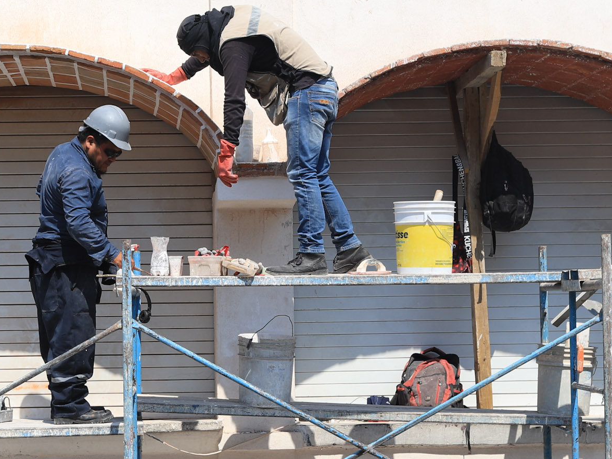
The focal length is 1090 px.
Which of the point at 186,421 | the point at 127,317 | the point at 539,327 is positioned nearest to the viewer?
the point at 127,317

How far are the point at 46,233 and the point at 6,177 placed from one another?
1.45 metres

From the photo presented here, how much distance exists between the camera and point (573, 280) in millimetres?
6178

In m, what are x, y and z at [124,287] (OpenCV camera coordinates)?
(-0.94, 0.30, 5.60)

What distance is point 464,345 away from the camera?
8013 millimetres

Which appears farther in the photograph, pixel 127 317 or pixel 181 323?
pixel 181 323

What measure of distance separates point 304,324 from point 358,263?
5.13ft

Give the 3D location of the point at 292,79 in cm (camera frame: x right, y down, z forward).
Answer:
(-9, -87, 645)

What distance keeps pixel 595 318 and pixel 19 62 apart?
3868 millimetres

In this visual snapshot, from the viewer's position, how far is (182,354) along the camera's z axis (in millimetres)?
7226

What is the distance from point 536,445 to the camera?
7.36 metres

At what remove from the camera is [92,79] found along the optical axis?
7.29 m

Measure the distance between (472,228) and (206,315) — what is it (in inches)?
78.0

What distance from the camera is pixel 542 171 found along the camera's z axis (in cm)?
820

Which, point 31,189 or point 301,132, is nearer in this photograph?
point 301,132

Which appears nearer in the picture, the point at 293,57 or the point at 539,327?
the point at 293,57

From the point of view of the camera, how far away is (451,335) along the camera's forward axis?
800cm

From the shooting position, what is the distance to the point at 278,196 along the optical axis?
7138mm

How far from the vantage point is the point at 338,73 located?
24.1 ft

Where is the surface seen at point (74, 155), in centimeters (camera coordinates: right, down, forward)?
(-140, -44, 649)

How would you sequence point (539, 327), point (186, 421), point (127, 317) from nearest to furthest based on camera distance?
point (127, 317), point (186, 421), point (539, 327)

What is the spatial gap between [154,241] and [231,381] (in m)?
1.18

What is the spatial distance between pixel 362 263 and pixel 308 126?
0.88 m
